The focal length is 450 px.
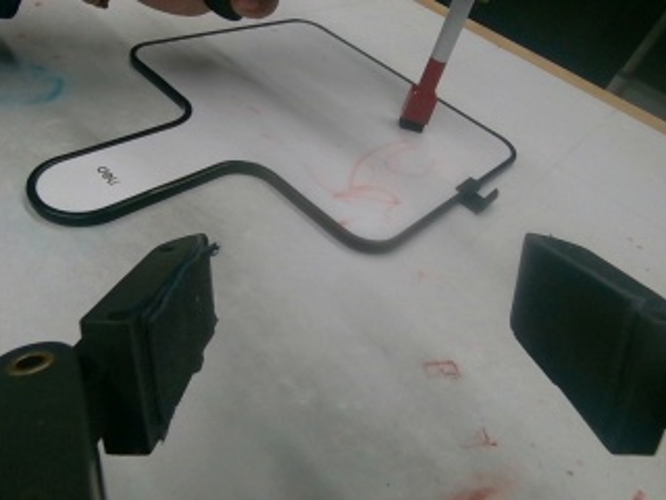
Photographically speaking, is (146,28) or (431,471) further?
(146,28)

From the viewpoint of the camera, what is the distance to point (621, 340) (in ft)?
0.241

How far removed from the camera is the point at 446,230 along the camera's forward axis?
0.227m

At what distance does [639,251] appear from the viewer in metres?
0.255

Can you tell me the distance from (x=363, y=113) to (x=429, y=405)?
0.184 metres

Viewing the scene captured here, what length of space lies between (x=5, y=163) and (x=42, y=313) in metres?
0.083

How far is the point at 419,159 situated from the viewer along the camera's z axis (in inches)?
10.11

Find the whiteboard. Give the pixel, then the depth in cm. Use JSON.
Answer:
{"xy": [325, 94], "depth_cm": 28.4}

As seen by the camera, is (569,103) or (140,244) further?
(569,103)

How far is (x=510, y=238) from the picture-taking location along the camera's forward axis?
23.4 cm

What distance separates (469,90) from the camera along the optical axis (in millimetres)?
348

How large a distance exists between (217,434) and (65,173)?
128 millimetres

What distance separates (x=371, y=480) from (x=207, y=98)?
20.8 cm

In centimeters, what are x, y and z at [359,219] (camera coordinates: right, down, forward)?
(1.2, -1.4, 21.0)

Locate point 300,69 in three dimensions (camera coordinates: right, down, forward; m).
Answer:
(-0.021, -0.120, 0.299)

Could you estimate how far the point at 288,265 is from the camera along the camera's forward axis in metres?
0.187

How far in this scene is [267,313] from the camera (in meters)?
0.168

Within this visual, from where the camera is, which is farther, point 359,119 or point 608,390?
point 359,119
